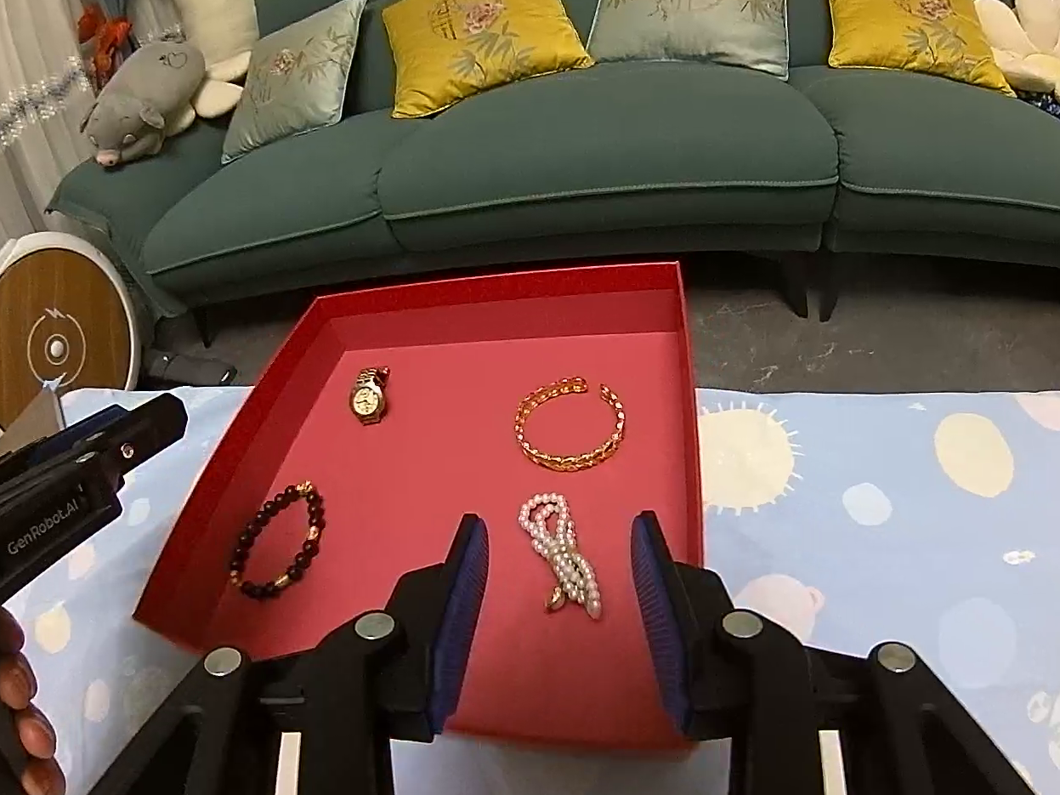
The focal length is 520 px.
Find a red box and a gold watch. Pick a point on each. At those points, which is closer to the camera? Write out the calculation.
Red box: pixel (464, 349), depth ≈ 33.2 cm
Gold watch: pixel (370, 388), depth ≈ 29.7 cm
Depths: 29.7 < 33.2
Closer to the camera: gold watch
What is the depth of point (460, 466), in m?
0.27
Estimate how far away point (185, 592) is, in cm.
19.7
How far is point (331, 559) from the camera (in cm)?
23.6
